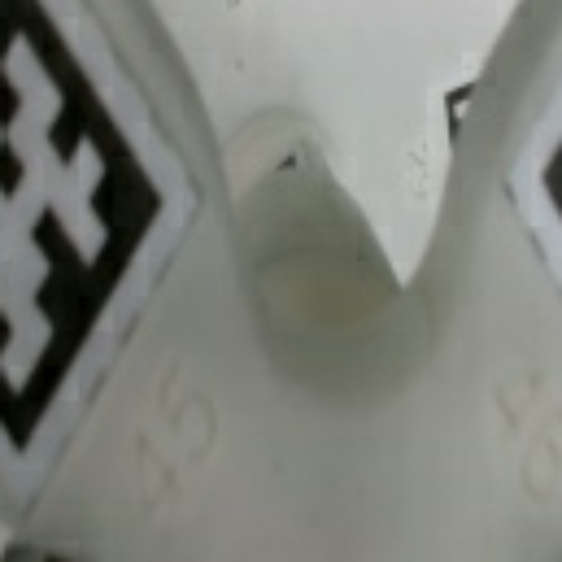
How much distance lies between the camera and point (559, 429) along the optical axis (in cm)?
7.0

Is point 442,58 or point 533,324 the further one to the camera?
point 442,58

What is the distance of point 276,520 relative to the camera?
0.073 m

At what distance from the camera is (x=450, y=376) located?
0.227ft

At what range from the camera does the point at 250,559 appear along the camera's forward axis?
0.073 meters

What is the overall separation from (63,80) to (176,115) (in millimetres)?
10

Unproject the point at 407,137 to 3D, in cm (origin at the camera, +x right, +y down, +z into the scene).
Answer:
(3.7, -2.4, 20.0)

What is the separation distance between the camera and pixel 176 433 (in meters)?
0.070

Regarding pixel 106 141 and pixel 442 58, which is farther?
pixel 442 58

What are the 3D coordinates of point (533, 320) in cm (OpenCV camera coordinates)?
(2.5, 0.2, 6.8)

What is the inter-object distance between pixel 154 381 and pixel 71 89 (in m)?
0.018

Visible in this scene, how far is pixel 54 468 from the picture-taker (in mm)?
70

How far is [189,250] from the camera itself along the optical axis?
2.59 inches

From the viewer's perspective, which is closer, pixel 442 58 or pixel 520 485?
pixel 520 485

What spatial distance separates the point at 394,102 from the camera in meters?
0.198

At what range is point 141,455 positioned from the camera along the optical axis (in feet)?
0.230

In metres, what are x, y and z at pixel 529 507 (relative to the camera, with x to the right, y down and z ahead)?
(0.026, 0.013, 0.072)
